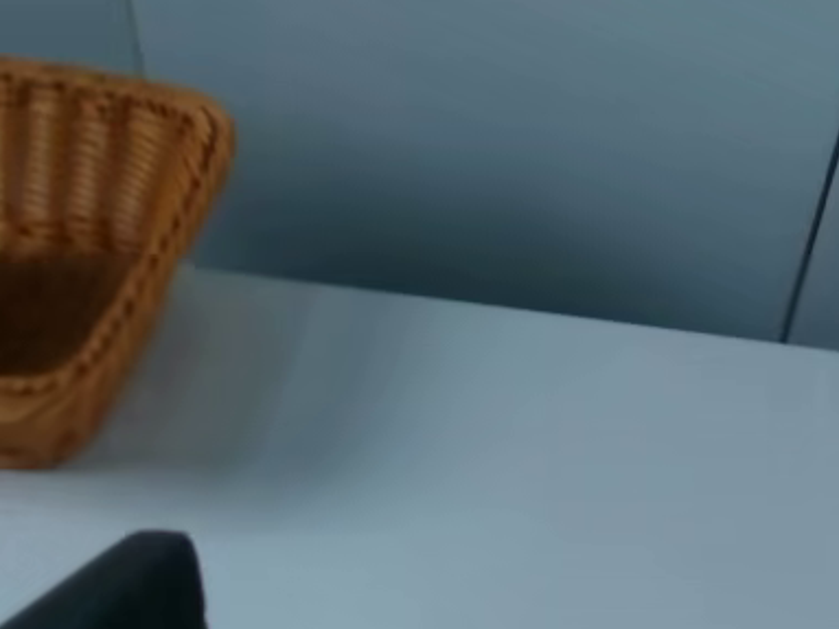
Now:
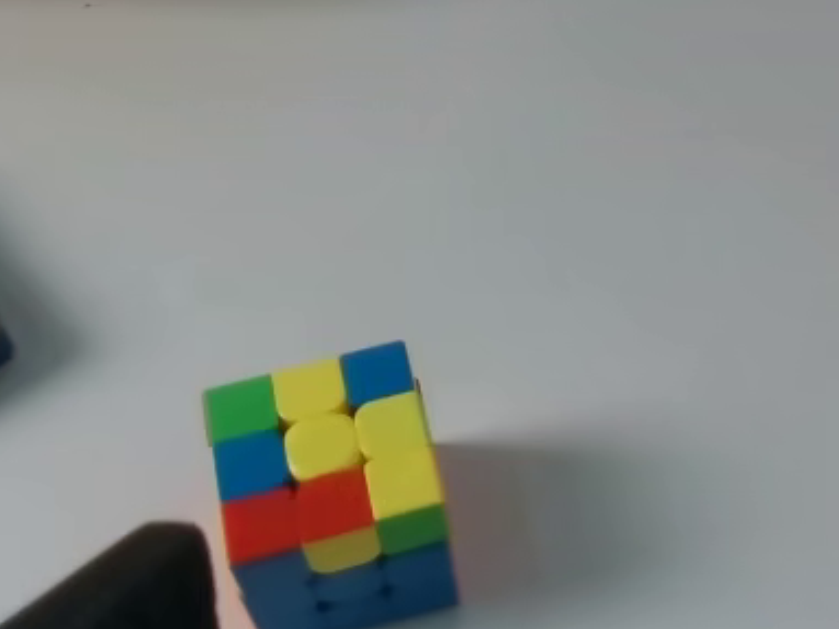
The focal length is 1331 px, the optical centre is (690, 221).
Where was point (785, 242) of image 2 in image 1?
out of view
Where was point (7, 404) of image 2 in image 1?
out of view
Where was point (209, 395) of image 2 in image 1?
out of view
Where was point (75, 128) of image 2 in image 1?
out of view
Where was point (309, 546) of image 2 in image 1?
out of view
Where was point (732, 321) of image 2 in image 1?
out of view
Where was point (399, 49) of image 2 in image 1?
[302, 592]
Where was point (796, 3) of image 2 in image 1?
[696, 573]
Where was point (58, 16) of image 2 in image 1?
out of view
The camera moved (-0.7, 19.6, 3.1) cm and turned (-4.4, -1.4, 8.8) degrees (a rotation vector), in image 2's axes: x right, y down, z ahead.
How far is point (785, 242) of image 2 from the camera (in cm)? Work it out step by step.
In image 1: out of view, so can't triangulate
Depth by eye ~ 48.1 cm
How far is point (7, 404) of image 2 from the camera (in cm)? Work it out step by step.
In image 1: out of view, so can't triangulate
Depth by eye ~ 41.7 cm
